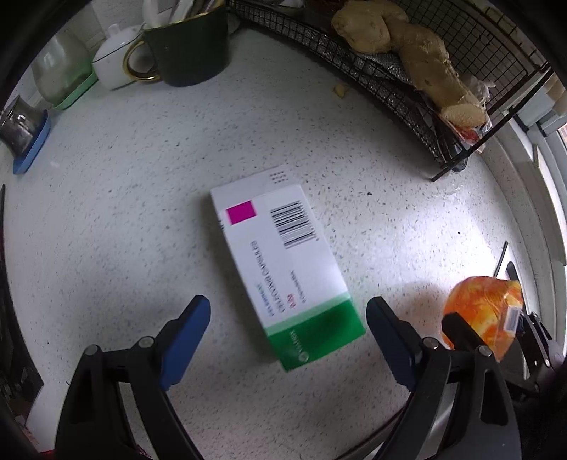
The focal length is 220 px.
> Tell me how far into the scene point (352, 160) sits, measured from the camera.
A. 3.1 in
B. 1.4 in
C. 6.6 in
C. 6.6 in
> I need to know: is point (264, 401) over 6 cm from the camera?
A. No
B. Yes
B. Yes
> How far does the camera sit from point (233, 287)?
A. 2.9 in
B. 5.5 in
B. 5.5 in
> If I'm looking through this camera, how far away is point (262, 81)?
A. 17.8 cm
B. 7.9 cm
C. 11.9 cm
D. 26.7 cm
A. 17.8 cm
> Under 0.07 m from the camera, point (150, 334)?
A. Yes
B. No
B. No
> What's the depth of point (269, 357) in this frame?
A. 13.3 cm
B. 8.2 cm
A. 13.3 cm
